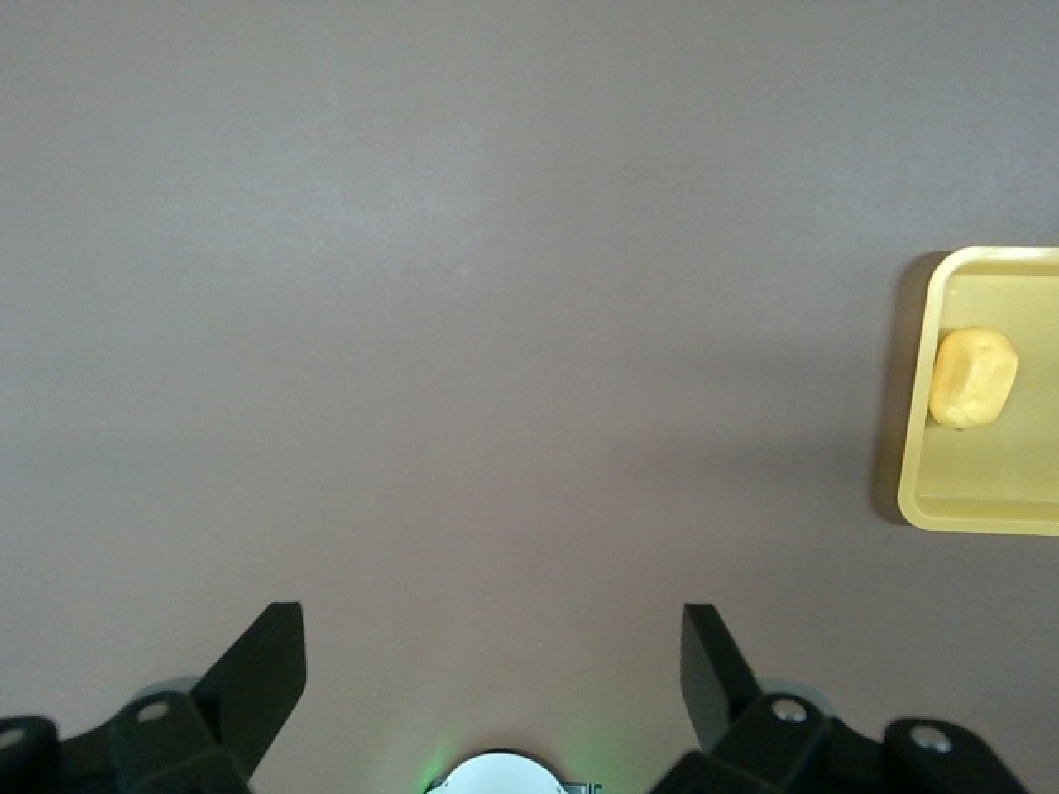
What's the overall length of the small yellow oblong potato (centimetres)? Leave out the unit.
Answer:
9.1
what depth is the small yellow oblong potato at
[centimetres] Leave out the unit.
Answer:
55.5
